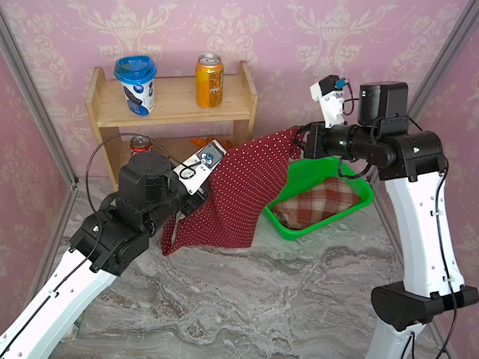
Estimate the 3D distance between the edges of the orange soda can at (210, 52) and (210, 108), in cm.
12.1
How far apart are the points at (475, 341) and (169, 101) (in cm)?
99.6
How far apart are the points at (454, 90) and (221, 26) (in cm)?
67.0
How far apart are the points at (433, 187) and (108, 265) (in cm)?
47.0
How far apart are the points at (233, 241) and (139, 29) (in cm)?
63.3
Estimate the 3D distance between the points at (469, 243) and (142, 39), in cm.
102.7
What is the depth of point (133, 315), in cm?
89.3
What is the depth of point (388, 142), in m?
0.468
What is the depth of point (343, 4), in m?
0.794
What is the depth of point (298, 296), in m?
0.929
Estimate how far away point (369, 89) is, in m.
0.498
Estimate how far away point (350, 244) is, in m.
1.044
